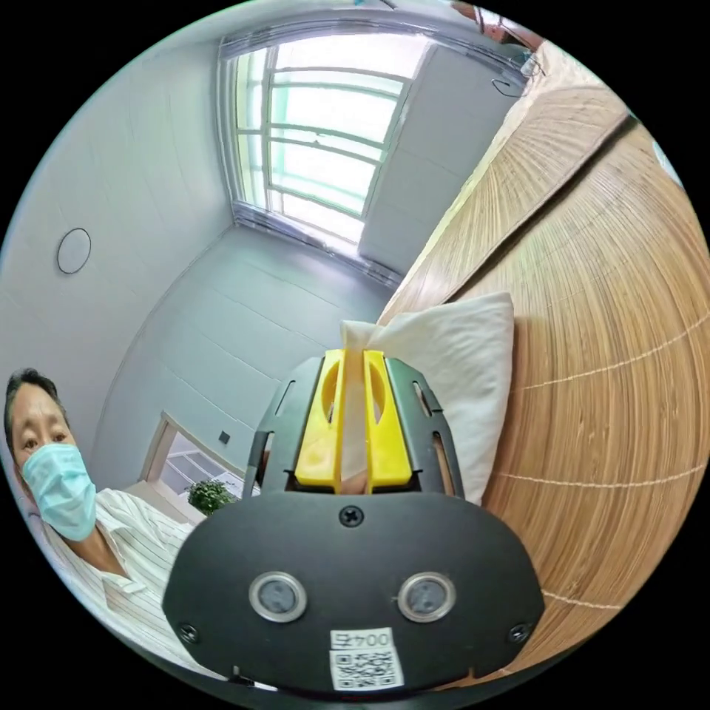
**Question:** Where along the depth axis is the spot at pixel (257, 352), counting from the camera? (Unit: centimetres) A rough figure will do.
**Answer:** 203 cm, roughly.

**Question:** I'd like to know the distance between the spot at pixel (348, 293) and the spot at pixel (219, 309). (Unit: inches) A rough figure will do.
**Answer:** My estimate is 61 in.

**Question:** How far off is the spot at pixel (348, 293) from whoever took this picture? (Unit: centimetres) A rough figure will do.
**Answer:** About 241 cm.

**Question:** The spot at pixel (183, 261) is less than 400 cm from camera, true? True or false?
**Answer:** True.

